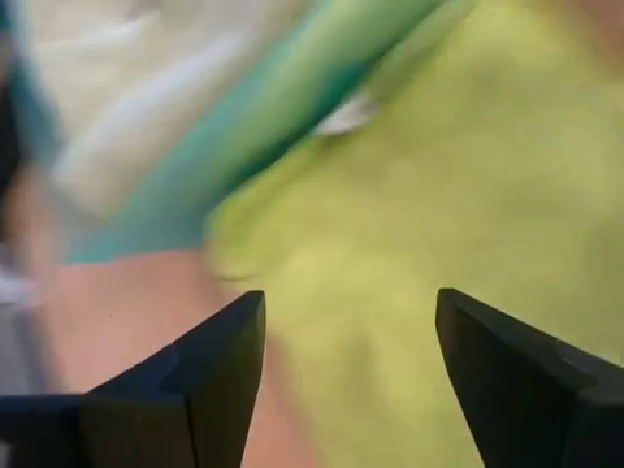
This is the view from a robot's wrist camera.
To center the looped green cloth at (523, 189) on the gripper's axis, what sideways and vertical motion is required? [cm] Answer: 6.1 cm to the right, then 2.0 cm up
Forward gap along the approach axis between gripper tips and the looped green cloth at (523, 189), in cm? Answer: 4.4 cm
